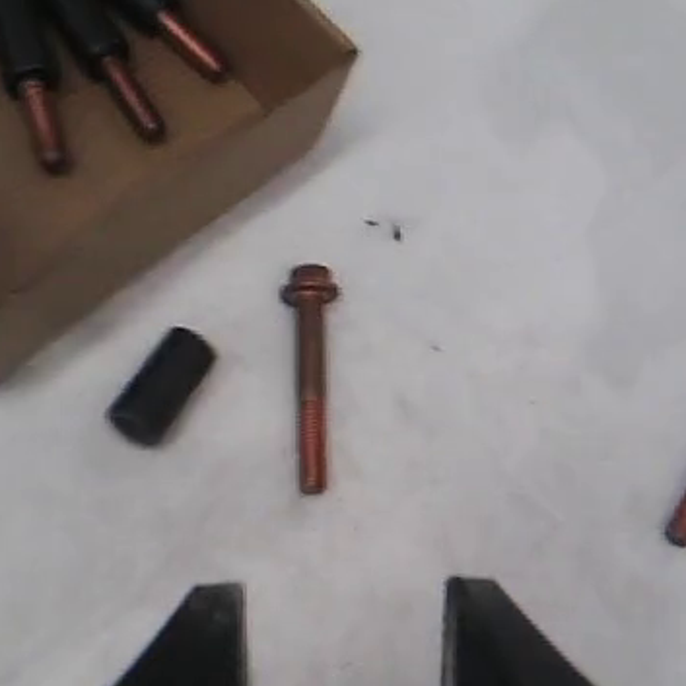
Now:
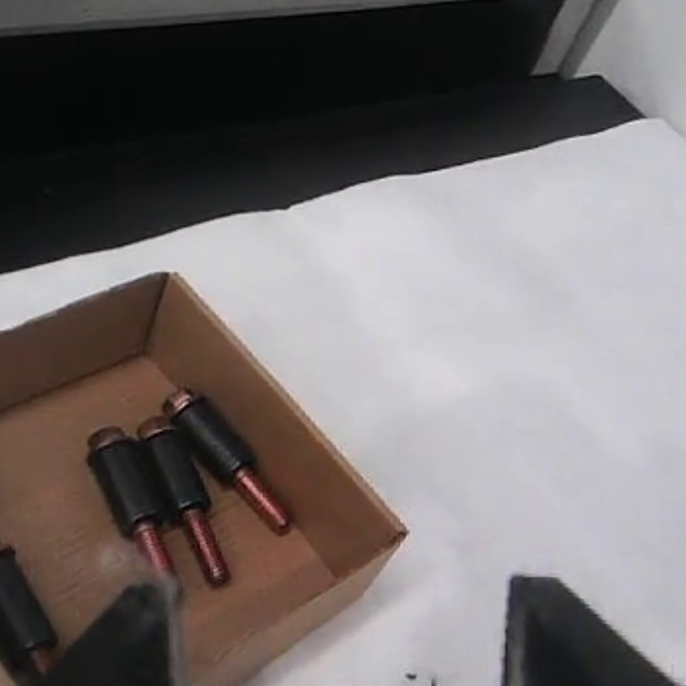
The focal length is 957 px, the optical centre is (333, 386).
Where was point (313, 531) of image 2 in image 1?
[254, 75]
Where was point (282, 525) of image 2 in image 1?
[217, 72]
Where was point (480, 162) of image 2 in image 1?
out of view
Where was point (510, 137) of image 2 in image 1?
out of view
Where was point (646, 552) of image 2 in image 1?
[636, 84]
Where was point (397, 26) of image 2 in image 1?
out of view
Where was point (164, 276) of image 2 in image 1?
out of view
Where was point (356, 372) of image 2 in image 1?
out of view
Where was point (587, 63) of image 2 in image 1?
out of view
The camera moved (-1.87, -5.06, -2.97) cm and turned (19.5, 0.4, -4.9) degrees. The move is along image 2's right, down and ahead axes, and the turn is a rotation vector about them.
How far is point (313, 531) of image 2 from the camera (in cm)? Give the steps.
Match in image 1: (254, 75)
Lens distortion: small
With the camera's turn undone = (254, 75) rotated by (-19.5, -0.4, 4.9) degrees = (263, 405)
Parallax in y = 405 - 531 = -126 px
Pixels from centre = 405 - 386 = 19 px
Depth = (focal length * move down - pixels from centre * move ahead) / parallax = (957 * (-5.06) - 19 * (-2.97)) / (-126) = (-4842.42 - (-56.43)) / (-126) = -4785.99 / (-126) = 38.0 cm
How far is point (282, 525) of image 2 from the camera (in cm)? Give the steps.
Match in image 1: (217, 72)
Lens distortion: small
With the camera's turn undone = (217, 72) rotated by (-19.5, -0.4, 4.9) degrees = (229, 399)
Parallax in y = 399 - 525 = -126 px
Pixels from centre = 399 - 386 = 13 px
Depth = (focal length * move down - pixels from centre * move ahead) / parallax = (957 * (-5.06) - 13 * (-2.97)) / (-126) = (-4842.42 - (-38.61)) / (-126) = -4803.81 / (-126) = 38.1 cm
